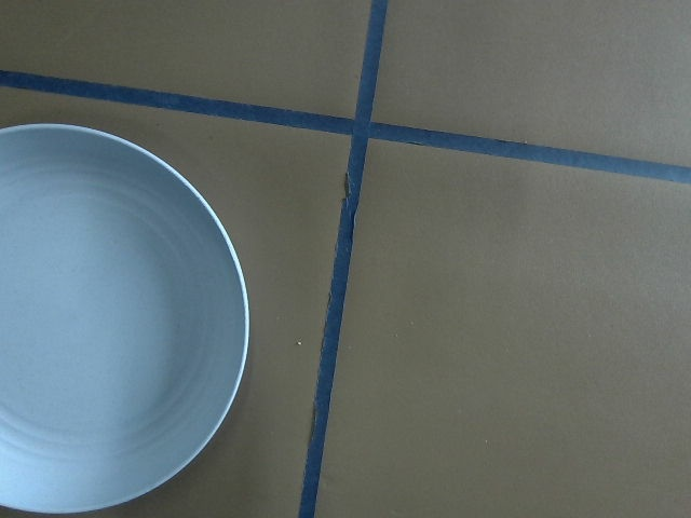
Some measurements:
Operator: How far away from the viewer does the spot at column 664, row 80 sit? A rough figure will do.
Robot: around 32 centimetres
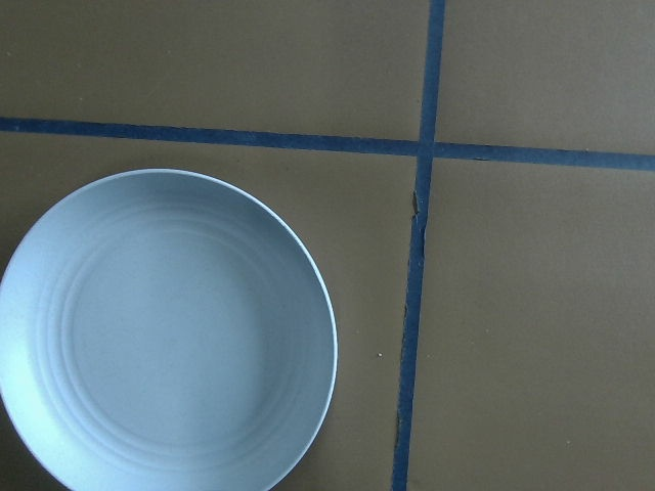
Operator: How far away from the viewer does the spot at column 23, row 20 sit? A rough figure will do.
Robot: around 34 centimetres
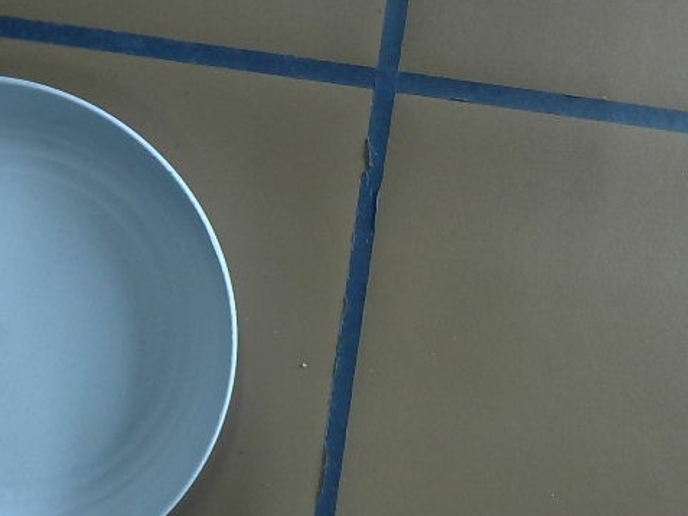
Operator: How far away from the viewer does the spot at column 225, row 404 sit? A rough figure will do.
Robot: around 30 centimetres
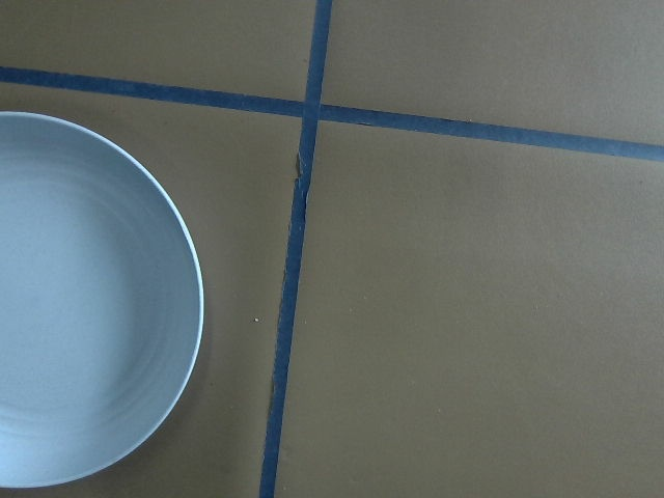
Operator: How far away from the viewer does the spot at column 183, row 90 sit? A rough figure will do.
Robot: around 31 centimetres
